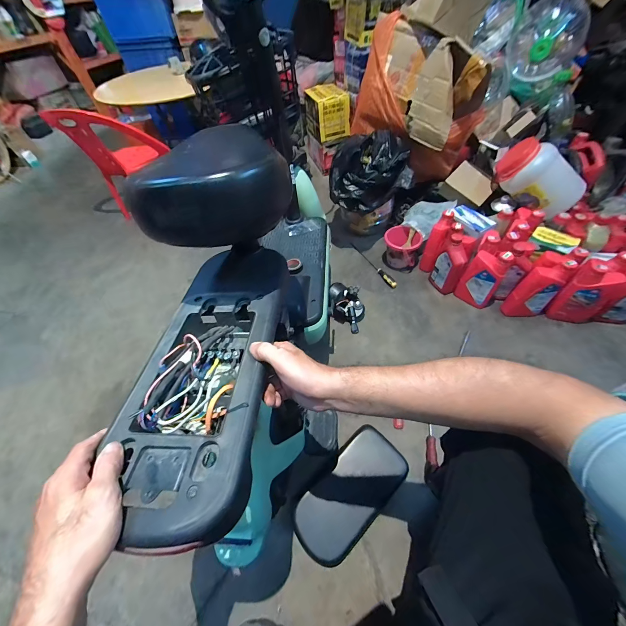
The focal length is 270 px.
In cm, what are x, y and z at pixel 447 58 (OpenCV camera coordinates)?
(47.1, -89.0, 93.4)

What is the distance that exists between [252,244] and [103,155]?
4.584ft

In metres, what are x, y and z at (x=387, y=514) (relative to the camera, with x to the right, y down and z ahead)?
(0.184, 0.501, 0.664)

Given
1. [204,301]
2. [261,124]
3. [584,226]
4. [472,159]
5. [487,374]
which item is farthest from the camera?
[472,159]

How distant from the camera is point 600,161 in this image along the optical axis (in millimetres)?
1145

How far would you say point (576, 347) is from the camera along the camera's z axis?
921 mm

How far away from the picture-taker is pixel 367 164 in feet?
3.57

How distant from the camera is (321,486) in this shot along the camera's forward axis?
2.160 feet

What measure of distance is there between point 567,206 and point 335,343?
1019 mm

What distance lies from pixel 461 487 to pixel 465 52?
128.8 cm

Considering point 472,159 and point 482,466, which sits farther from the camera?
point 472,159

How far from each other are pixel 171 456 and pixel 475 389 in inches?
12.66

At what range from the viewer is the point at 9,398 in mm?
959

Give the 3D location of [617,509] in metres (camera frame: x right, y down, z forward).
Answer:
(0.229, 0.148, 0.201)

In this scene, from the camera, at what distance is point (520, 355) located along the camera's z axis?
947mm

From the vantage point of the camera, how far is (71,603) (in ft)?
0.64

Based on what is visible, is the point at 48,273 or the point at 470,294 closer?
the point at 470,294

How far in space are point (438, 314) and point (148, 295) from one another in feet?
4.15

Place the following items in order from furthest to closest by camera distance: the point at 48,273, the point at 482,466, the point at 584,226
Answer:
the point at 48,273 → the point at 584,226 → the point at 482,466

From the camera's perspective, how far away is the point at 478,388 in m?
0.28

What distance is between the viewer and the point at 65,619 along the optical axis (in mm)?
191

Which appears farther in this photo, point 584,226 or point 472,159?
point 472,159

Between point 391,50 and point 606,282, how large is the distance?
1.16 meters
